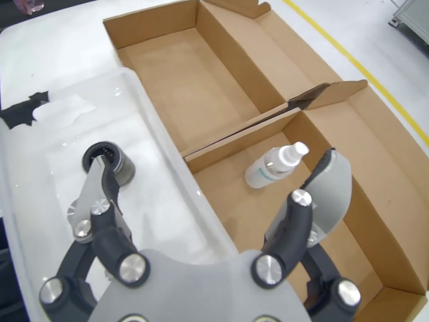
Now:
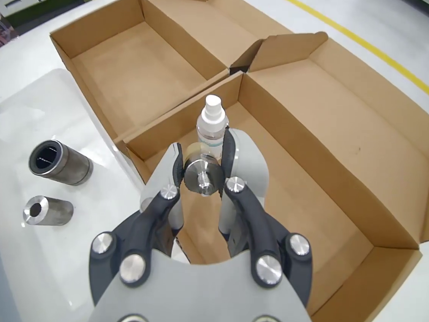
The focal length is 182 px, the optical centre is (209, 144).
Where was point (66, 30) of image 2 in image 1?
[120, 20]
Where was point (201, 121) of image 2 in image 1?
[277, 160]
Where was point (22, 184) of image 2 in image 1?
[55, 176]
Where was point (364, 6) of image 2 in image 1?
[379, 44]
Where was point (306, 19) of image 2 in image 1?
[324, 45]
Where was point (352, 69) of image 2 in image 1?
[383, 119]
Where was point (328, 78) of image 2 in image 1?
[362, 123]
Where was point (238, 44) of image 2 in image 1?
[288, 74]
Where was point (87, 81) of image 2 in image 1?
hidden
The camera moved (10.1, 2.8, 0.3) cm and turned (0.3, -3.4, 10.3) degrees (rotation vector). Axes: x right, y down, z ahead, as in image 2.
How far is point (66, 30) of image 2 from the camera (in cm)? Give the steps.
Same point in image 1: (120, 20)
Lens distortion: too large to triangulate
Estimated depth ~ 35.1 cm
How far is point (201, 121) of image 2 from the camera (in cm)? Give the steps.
Same point in image 1: (277, 160)
Lens distortion: small
Without the rotation = (277, 160) rotated by (-0.3, 3.4, -10.3) degrees = (291, 148)
Shift in x = 291 - 201 = 90 px
Pixels from centre = 291 - 209 = 82 px
Depth = (focal length * move right - pixels from centre * move ahead) / shift = (182 * 10.1 - 82 * 0.3) / 90 = (1838.2 - 24.6) / 90 = 1813.6 / 90 = 20.2 cm
